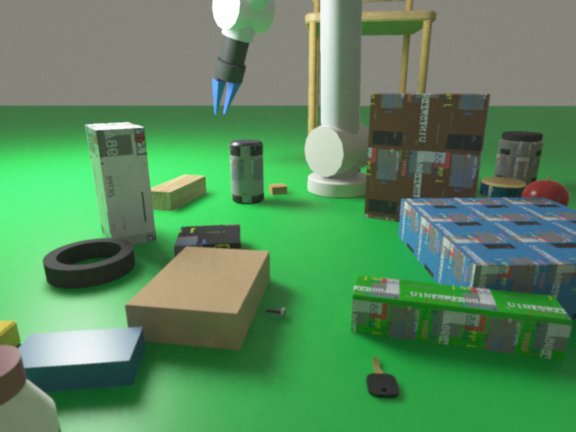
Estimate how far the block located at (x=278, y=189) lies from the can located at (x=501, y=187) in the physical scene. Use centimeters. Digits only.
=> 45.5
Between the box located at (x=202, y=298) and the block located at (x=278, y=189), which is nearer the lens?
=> box
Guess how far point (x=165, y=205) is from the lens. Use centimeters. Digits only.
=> 76.8
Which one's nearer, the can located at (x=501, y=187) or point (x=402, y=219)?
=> point (x=402, y=219)
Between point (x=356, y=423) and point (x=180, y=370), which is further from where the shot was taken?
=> point (x=180, y=370)
